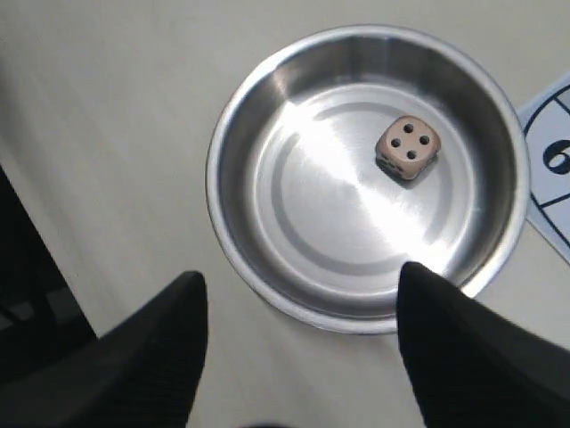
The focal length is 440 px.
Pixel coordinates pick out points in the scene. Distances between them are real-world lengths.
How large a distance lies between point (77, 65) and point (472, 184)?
0.308 meters

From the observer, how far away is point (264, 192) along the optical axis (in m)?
0.300

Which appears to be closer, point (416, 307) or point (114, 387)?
point (114, 387)

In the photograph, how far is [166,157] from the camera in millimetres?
321

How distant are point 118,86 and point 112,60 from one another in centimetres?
2.5

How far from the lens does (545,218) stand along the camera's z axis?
0.882 feet

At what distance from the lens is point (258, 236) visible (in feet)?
0.951

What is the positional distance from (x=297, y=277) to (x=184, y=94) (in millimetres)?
161

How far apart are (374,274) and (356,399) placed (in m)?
0.075

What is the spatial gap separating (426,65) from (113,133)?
22.7 cm

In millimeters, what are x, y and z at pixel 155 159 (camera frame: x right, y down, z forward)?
(-94, -27, 323)

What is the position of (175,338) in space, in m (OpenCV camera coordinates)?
(-0.023, 0.030, 0.094)

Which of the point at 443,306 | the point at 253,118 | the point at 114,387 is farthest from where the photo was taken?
the point at 253,118

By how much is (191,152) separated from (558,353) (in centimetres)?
27.8

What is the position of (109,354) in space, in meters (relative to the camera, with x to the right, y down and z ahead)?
(-0.030, 0.027, 0.076)

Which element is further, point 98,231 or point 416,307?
point 98,231

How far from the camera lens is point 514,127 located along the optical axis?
241 mm

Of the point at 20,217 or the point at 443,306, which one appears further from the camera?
the point at 20,217

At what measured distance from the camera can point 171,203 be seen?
313mm

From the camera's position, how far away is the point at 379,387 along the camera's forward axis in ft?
0.867

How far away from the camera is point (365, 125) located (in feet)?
0.984

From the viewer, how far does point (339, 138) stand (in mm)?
301

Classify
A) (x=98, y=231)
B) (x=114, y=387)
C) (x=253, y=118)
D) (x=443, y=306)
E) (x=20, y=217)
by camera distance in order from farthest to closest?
(x=20, y=217)
(x=98, y=231)
(x=253, y=118)
(x=443, y=306)
(x=114, y=387)
